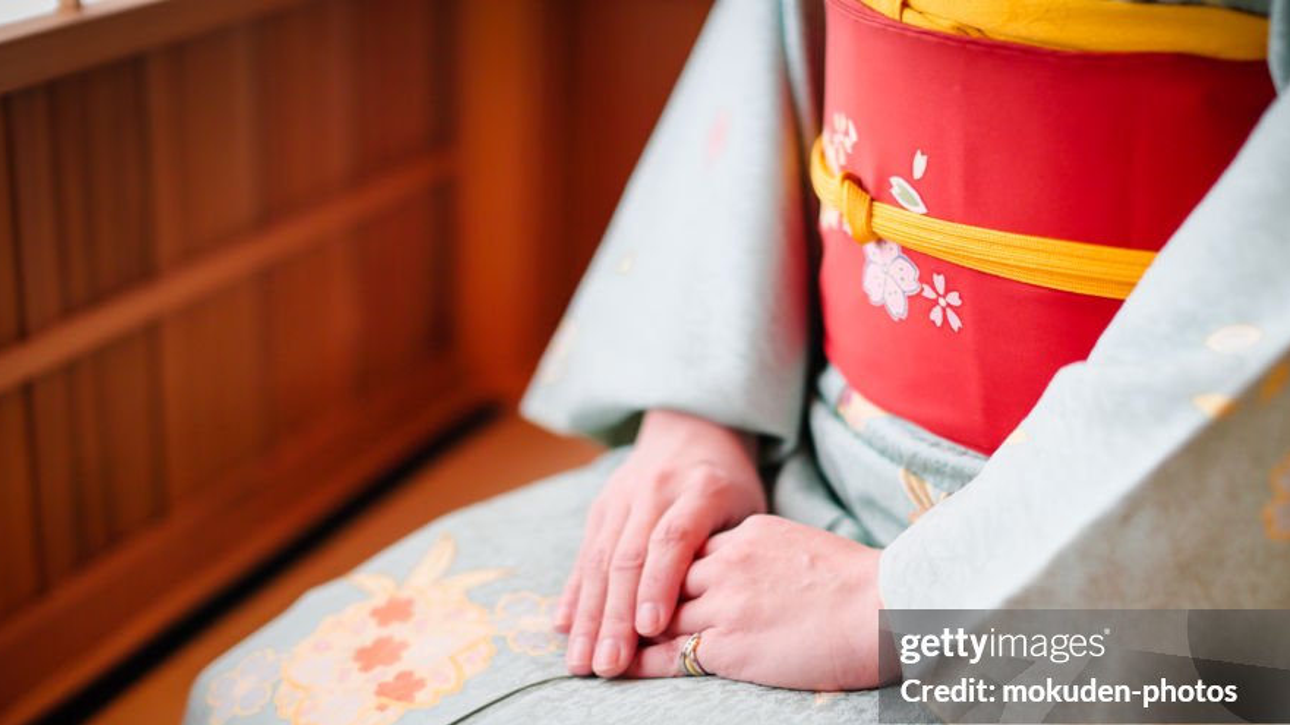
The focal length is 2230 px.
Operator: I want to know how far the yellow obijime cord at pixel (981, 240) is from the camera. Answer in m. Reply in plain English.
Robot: Roughly 1.48 m.
